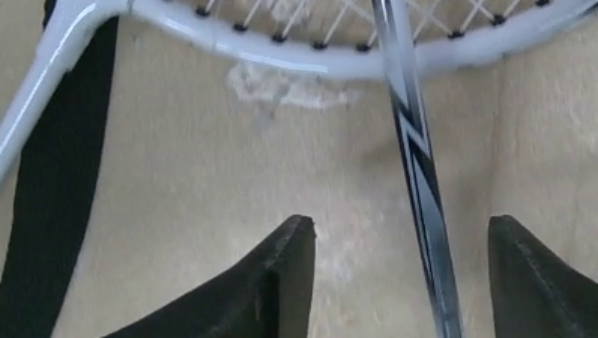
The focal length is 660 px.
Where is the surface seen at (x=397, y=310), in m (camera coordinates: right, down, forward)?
(0.028, 0.039, 0.180)

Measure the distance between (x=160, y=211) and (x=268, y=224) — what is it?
30 millimetres

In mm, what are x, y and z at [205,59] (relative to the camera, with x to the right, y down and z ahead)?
(-22, -27, 168)

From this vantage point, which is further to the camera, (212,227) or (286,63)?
(212,227)

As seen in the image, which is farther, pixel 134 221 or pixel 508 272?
pixel 134 221

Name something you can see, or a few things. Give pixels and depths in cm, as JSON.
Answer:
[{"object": "black strap", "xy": [60, 137], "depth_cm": 18.6}, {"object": "racket shaft", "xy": [421, 197], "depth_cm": 16.1}]

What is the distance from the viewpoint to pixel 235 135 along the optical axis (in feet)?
0.568

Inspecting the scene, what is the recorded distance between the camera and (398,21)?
0.145m

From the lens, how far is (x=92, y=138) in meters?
0.184

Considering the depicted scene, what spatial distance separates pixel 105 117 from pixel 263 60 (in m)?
0.047

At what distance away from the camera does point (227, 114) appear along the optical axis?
171 millimetres

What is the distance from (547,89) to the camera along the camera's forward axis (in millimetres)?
148

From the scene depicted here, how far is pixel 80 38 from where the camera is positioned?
172 millimetres

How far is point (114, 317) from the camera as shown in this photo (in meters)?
0.205

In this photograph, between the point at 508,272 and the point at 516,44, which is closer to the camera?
the point at 508,272

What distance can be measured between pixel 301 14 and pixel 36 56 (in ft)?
0.231

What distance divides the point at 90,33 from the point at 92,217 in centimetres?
5.2

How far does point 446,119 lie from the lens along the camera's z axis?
15.7 centimetres
